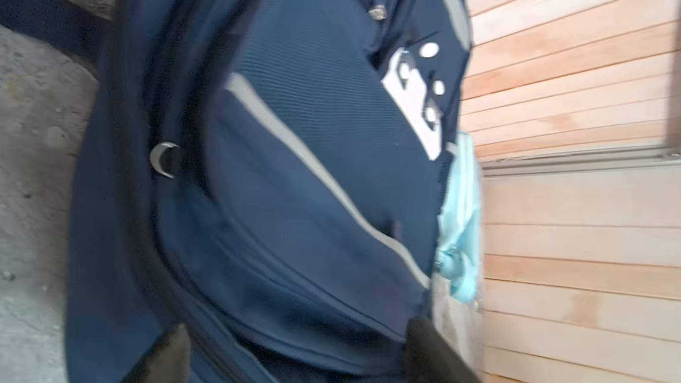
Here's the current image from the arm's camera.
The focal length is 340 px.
How would you describe where the bag at x=295, y=172 is, relative to the fingers, on all three gripper axes? Answer in cm. Round it. Say it as you would aloud.
right: zero centimetres; up: zero centimetres; forward: eight centimetres
